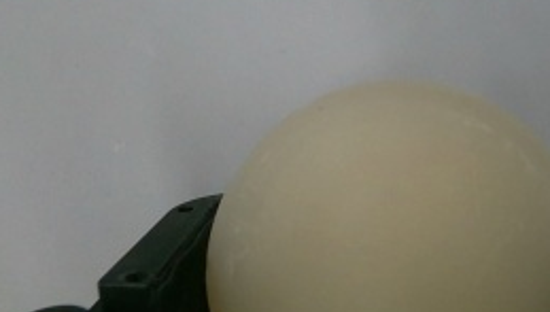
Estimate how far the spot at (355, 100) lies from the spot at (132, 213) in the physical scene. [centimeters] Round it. approx 7 cm
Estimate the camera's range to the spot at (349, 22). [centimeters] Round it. The camera is 11 cm from the spot at (349, 22).
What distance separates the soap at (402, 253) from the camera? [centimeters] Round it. 6 cm, roughly.
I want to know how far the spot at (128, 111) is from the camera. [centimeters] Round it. Around 12 cm.
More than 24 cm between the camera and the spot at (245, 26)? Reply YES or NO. NO.
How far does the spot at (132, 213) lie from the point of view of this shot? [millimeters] The depth is 116 mm.
